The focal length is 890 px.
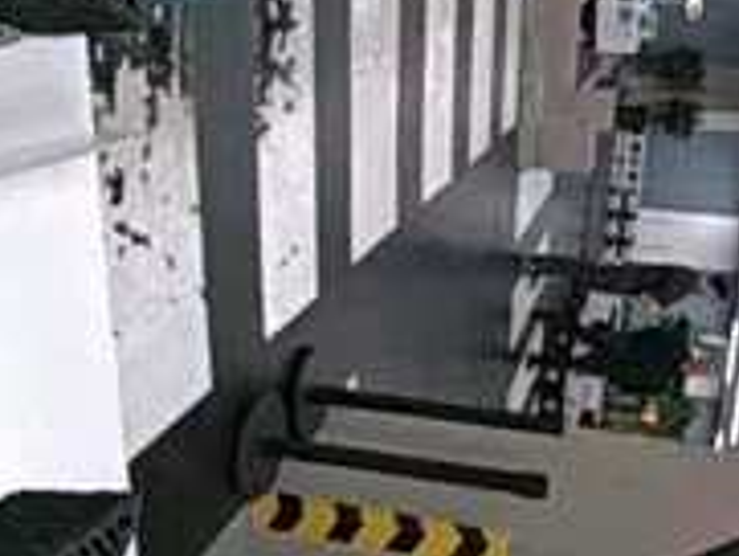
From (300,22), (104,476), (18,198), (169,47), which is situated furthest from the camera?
(300,22)

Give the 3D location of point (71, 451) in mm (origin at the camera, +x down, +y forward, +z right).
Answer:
(118, 630, -201)

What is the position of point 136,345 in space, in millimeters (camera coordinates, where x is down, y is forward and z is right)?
(151, 2067, -518)

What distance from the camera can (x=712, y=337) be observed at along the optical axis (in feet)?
39.13

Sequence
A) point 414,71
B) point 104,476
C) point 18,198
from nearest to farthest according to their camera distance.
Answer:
point 18,198 < point 104,476 < point 414,71

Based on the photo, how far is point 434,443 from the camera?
3.17 meters

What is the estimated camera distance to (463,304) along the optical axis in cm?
528.0

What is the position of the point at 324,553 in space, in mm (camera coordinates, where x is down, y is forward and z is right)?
(831, 2712, -128)

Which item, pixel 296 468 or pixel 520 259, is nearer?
pixel 296 468

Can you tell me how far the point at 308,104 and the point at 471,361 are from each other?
327.6 cm

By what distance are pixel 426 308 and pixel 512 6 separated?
92.87 inches

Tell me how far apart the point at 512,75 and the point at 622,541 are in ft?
13.30

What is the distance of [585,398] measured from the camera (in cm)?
976.8

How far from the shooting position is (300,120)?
2.77 metres

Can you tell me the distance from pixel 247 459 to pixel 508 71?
12.659ft

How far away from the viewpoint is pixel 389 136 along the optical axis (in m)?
3.58

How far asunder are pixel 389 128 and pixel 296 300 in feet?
3.31

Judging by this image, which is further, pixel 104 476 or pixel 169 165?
pixel 169 165

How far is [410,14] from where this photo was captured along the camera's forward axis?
11.997 feet

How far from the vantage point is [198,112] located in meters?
2.20

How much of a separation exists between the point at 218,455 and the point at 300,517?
14.33 inches

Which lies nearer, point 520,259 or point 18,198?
point 18,198

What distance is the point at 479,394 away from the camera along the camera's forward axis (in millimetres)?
6104
